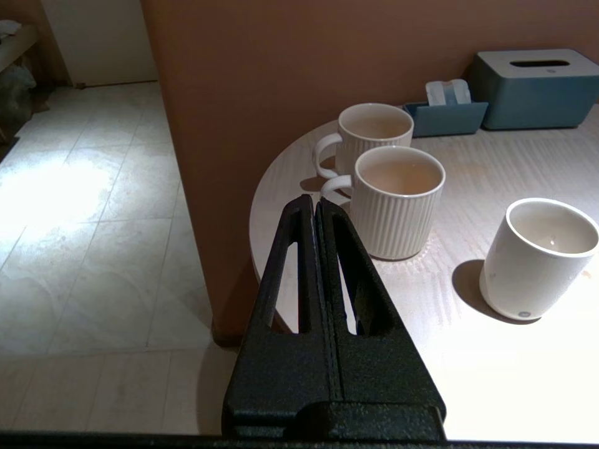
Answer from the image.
the small smooth white cup near (x=539, y=258) long side	12.0 cm
